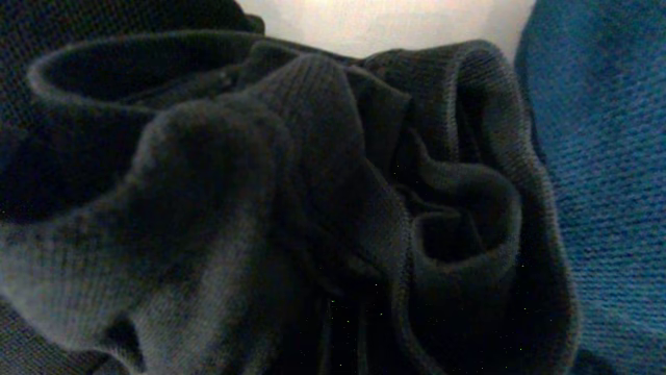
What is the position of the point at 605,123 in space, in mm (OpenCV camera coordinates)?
(72, -16, 88)

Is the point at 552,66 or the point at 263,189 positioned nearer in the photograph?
the point at 263,189

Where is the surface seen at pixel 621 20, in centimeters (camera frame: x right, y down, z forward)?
(7.5, -4.2, 8.6)

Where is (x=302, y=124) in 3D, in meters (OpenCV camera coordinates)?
(-0.005, -0.012, 0.066)

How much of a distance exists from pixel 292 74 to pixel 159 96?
28 mm

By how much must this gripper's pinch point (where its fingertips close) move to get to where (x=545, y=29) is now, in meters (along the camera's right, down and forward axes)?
(0.066, -0.082, 0.007)

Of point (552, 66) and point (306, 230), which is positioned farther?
point (552, 66)

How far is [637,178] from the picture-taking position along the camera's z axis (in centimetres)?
8.4

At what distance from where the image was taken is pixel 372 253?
2.84 inches

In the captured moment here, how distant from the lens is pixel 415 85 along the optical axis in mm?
82

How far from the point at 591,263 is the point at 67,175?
125 millimetres

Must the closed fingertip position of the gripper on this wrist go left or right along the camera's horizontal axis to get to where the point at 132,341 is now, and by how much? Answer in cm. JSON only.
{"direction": "left", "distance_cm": 3.8}

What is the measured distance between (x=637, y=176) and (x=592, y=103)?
0.022 meters

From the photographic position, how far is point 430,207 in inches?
2.92

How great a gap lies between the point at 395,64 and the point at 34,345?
0.105 meters

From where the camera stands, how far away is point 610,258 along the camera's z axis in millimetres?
91

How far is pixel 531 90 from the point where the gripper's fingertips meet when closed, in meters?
0.089

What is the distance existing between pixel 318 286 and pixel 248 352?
19 millimetres

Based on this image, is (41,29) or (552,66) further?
(552,66)

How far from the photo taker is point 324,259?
0.239ft

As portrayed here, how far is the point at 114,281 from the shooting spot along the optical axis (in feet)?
0.177

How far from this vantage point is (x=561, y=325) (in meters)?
0.064

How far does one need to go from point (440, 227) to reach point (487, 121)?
3.0cm

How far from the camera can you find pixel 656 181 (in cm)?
8.2
